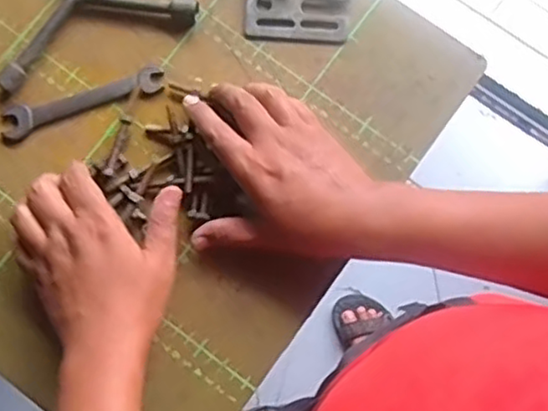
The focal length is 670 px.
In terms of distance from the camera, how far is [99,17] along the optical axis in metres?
0.511

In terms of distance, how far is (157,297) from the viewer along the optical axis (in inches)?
17.42

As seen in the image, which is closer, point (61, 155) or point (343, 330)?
point (61, 155)

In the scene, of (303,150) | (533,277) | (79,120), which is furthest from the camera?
(79,120)

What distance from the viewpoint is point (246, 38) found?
51.2 centimetres

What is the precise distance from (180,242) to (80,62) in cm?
15.7

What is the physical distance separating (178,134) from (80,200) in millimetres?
85

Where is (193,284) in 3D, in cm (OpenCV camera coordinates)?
(-5.7, 5.6, 48.7)

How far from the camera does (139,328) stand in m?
0.426

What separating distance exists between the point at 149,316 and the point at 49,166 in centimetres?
15.1

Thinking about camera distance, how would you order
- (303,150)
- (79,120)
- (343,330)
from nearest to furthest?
(303,150)
(79,120)
(343,330)

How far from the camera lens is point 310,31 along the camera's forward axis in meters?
0.510

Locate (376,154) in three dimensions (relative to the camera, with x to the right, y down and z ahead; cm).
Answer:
(7.7, -3.8, 49.9)

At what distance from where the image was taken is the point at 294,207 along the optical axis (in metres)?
0.441

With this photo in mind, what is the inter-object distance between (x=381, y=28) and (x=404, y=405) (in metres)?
0.296

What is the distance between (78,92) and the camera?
1.660 feet

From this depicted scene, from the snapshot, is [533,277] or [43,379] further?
[43,379]

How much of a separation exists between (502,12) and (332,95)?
1092 millimetres

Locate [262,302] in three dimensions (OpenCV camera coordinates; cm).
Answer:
(-0.8, 6.9, 48.1)

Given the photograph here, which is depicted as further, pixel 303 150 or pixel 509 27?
pixel 509 27

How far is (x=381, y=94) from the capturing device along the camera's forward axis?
503 mm

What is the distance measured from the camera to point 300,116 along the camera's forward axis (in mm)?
471
